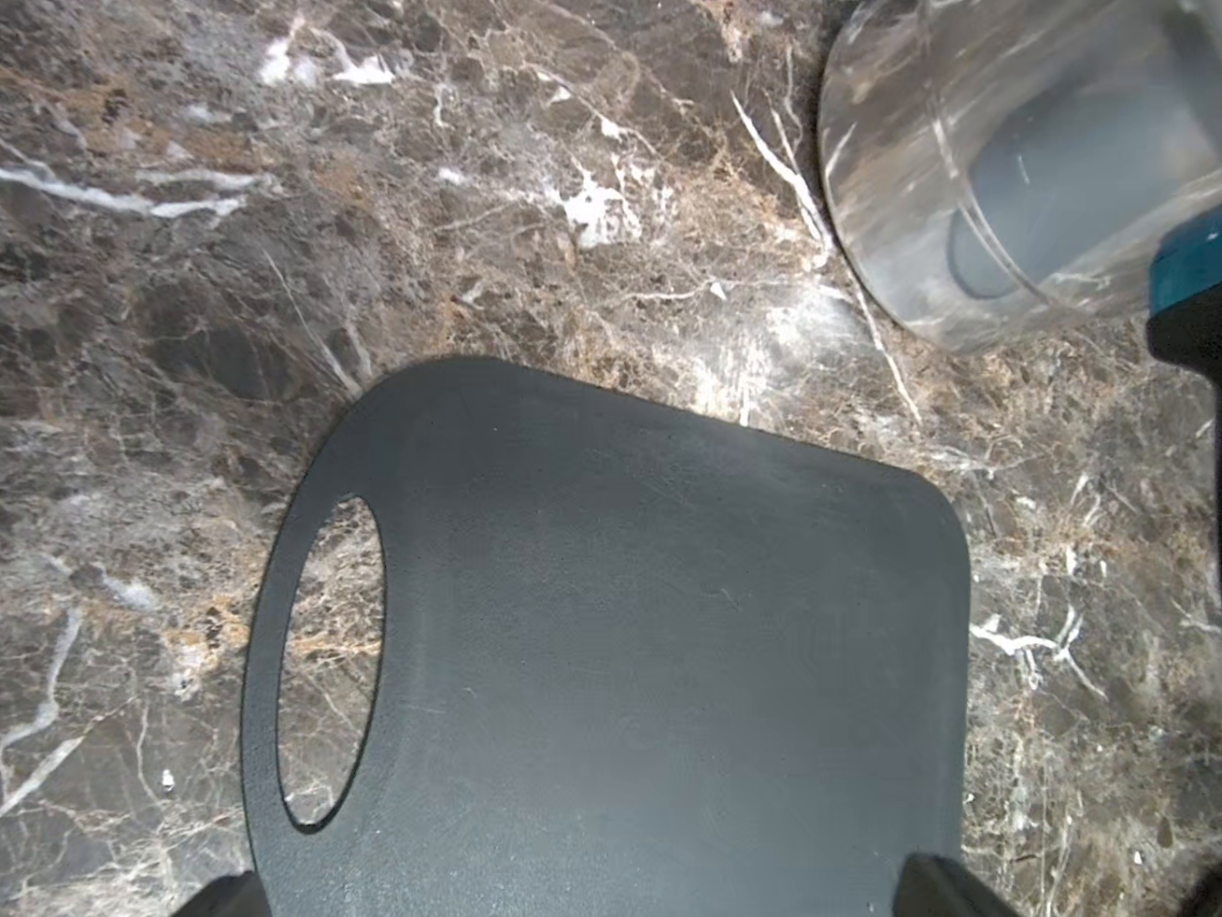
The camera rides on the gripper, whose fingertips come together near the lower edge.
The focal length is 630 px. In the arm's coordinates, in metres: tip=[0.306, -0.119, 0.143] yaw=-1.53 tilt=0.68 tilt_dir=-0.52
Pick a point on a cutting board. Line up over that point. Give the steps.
Cutting board: at (663, 761)
Going straight down, the gripper lands at: (417, 744)
Gap right in the picture ≈ 0.096 m
Gap up in the picture ≈ -0.014 m
Picture right, in the arm's axes = (cos(yaw), sin(yaw)) = (cos(-1.53), sin(-1.53)) = (0.041, -0.999)
Picture up, in the arm's axes = (-sin(yaw), cos(yaw)) = (0.999, 0.041)
Move = gap right * picture right + gap up * picture up = 0.096 * (0.041, -0.999) + (-0.014) * (0.999, 0.041) = (-0.010, -0.096) m
Target = tip + move = (0.306, -0.119) + (-0.010, -0.096) = (0.296, -0.215) m
Length of the move = sqrt((-0.010)^2 + (-0.096)^2) = 0.097 m
Lined up already (within 0.02 m)? 0.097 >= 0.02, so no
